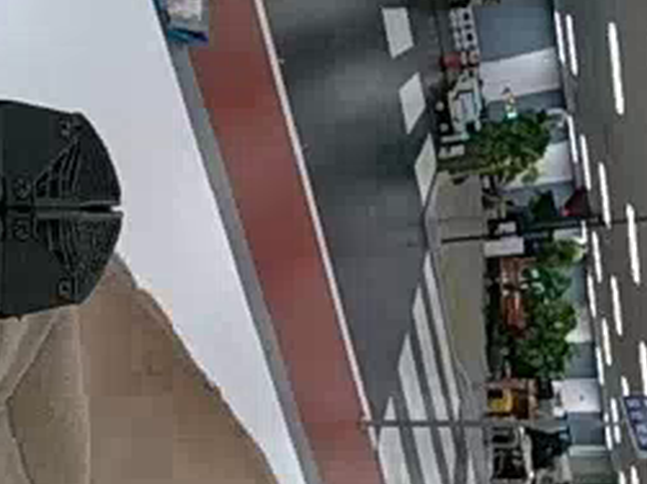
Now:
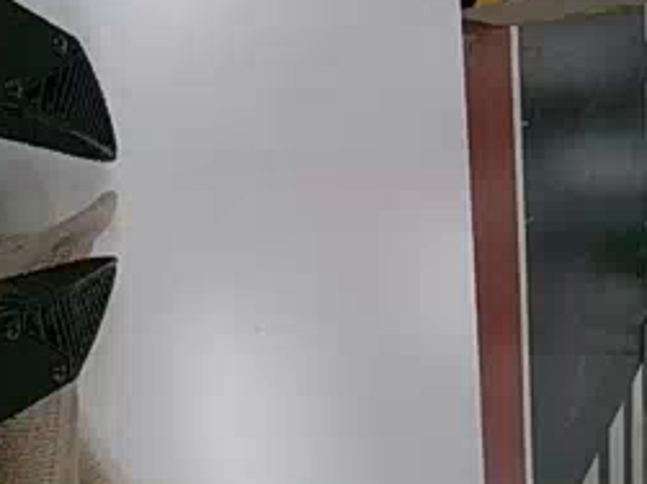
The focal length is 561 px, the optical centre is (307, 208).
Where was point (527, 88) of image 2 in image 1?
[277, 28]
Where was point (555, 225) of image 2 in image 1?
[328, 147]
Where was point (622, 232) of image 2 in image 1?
[388, 144]
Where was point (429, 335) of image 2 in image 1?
[174, 211]
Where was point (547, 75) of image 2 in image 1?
[293, 13]
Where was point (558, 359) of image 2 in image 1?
[356, 261]
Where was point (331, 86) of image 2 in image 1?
[39, 33]
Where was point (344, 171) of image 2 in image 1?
[67, 94]
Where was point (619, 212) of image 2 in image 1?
[382, 126]
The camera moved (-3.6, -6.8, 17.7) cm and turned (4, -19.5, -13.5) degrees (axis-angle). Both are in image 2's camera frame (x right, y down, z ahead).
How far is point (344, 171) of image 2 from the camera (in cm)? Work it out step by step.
In image 1: (67, 94)
Lens distortion: small
Corrected for the turn = (67, 94) rotated by (-4, 19.5, 13.5) degrees = (296, 114)
Disparity in y = 114 - 171 = -57 px
Pixels from centre = 114 - 208 = -94 px
Depth = (focal length * move down - pixels from centre * move ahead) / disparity = (561 * (-6.8) - (-94) * 17.7) / (-57) = (-3814.8 - (-1663.8)) / (-57) = -2151 / (-57) = 37.7 cm
